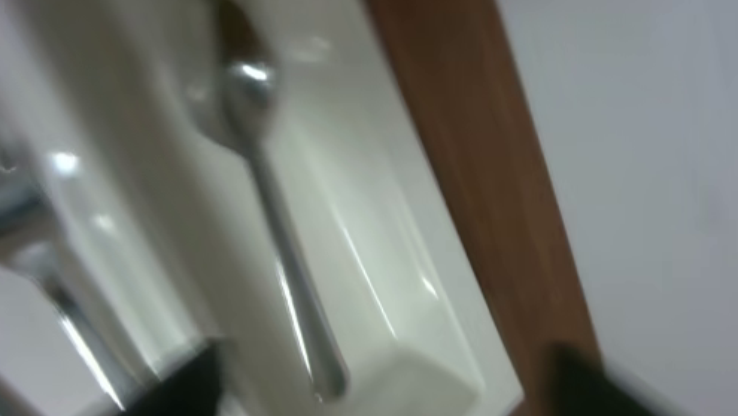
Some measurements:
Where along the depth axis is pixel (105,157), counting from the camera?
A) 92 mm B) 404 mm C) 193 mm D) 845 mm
C)
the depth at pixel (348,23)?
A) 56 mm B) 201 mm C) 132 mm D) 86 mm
B)
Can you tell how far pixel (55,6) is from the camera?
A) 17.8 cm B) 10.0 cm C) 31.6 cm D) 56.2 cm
A)
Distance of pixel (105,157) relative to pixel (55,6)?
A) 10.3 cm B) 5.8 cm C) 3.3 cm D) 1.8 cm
B)
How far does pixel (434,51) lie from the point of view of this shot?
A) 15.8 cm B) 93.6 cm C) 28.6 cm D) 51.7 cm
C)
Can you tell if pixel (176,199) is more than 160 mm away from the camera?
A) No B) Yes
B)
